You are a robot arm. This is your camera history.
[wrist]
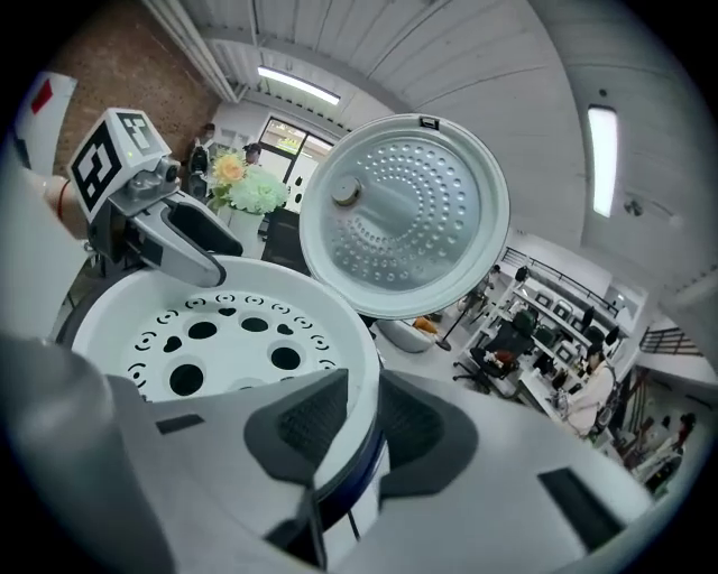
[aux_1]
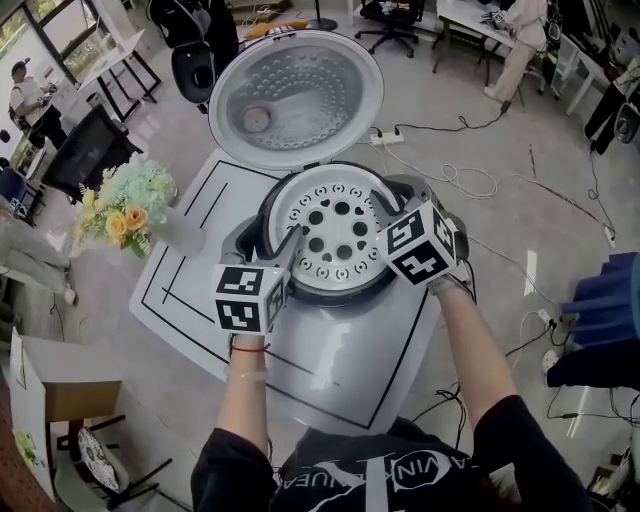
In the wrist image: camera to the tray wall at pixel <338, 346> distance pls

About 142 mm.

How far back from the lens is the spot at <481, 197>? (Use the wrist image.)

About 144 mm.

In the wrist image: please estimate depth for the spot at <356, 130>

About 188 mm.

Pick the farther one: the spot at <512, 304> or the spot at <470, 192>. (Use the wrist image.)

The spot at <512, 304>.

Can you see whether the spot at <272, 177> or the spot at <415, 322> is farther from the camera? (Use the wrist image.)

The spot at <415, 322>.

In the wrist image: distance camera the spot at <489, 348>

About 1944 mm.

